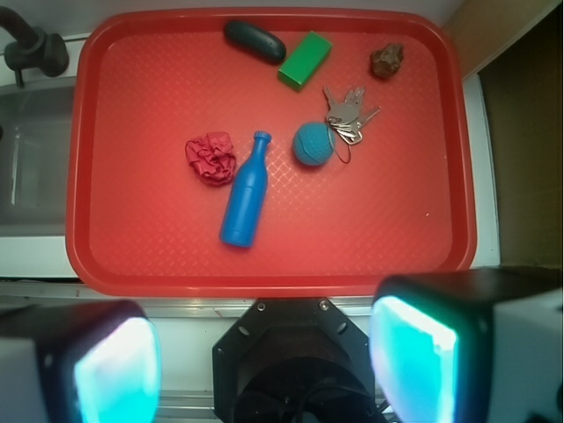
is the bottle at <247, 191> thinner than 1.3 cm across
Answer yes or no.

No.

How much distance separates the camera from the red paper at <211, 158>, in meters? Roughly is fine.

0.27 m.

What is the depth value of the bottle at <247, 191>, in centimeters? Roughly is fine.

27 cm.

